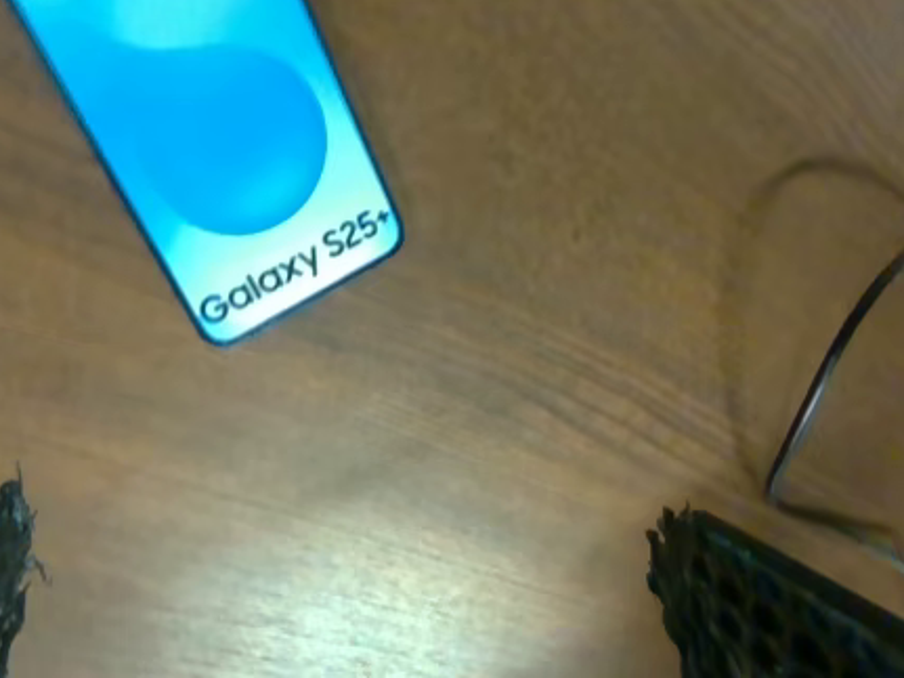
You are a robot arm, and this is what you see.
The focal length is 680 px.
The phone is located 6 inches from the end effector's fingertips.
